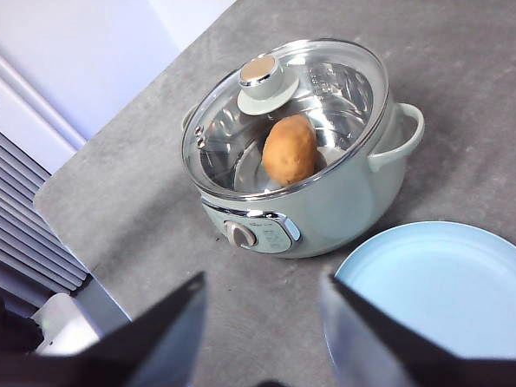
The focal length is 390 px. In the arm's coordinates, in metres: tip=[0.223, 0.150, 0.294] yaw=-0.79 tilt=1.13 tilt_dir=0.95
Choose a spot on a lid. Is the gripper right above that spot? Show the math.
Lid: at (328, 81)
Spot straight below the gripper: below the image
Offset right in the image ≈ 0.029 m
Offset up in the image ≈ 0.359 m
Image right, in the arm's axes = (cos(yaw), sin(yaw)) = (cos(-0.79), sin(-0.79)) = (0.704, -0.710)
Image up, in the arm's axes = (-sin(yaw), cos(yaw)) = (0.710, 0.704)
Move = offset right × image right + offset up × image up = 0.029 × (0.704, -0.710) + 0.359 × (0.710, 0.704) = (0.275, 0.232) m
Target = tip + move = (0.223, 0.150) + (0.275, 0.232) = (0.498, 0.382) m
Length of the move = √(0.275² + 0.232²) = 0.360 m
Lined up (within 0.02 m)? 0.360 ≥ 0.02, so no
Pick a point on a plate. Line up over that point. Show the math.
Plate: at (449, 280)
Spot straight below the gripper: below the image
Offset right in the image ≈ 0.102 m
Offset up in the image ≈ 0.133 m
Image right, in the arm's axes = (cos(yaw), sin(yaw)) = (cos(-0.79), sin(-0.79)) = (0.704, -0.710)
Image up, in the arm's axes = (-sin(yaw), cos(yaw)) = (0.710, 0.704)
Move = offset right × image right + offset up × image up = 0.102 × (0.704, -0.710) + 0.133 × (0.710, 0.704) = (0.166, 0.021) m
Target = tip + move = (0.223, 0.150) + (0.166, 0.021) = (0.389, 0.171) m
Length of the move = √(0.166² + 0.021²) = 0.167 m
Lined up to begin with (within 0.02 m)? 0.167 ≥ 0.02, so no
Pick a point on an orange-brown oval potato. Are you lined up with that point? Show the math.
Orange-brown oval potato: at (289, 155)
Spot straight below the gripper: below the image
Offset right in the image ≈ -0.029 m
Offset up in the image ≈ 0.264 m
Image right, in the arm's axes = (cos(yaw), sin(yaw)) = (cos(-0.79), sin(-0.79)) = (0.704, -0.710)
Image up, in the arm's axes = (-sin(yaw), cos(yaw)) = (0.710, 0.704)
Move = offset right × image right + offset up × image up = -0.029 × (0.704, -0.710) + 0.264 × (0.710, 0.704) = (0.167, 0.206) m
Target = tip + move = (0.223, 0.150) + (0.167, 0.206) = (0.390, 0.356) m
Length of the move = √(0.167² + 0.206²) = 0.265 m
Lined up (within 0.02 m)? 0.265 ≥ 0.02, so no
